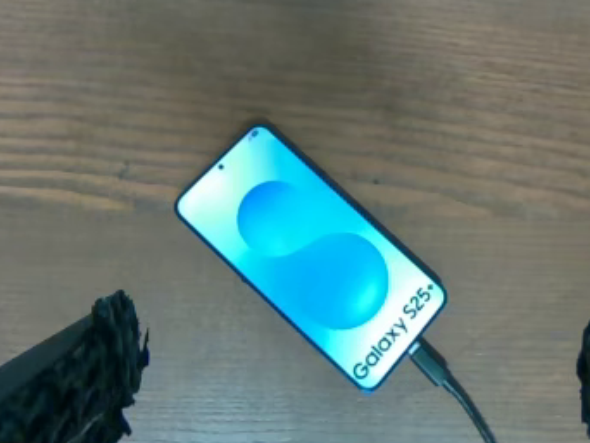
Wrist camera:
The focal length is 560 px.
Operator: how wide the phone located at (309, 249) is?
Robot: 7.6 cm
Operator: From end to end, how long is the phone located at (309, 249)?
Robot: 15.5 cm
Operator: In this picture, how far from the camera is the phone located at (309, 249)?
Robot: 32.6 cm
